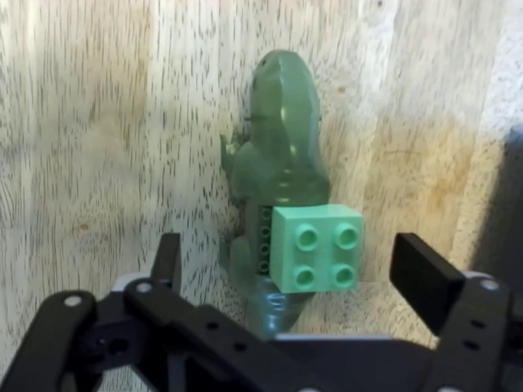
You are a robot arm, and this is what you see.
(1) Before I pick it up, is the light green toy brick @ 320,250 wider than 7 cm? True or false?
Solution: False
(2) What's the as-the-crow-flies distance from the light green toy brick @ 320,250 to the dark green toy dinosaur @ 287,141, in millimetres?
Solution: 47 mm
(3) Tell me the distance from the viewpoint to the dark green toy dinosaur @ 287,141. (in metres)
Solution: 0.166 m
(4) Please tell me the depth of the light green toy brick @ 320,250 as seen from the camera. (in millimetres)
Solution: 155 mm
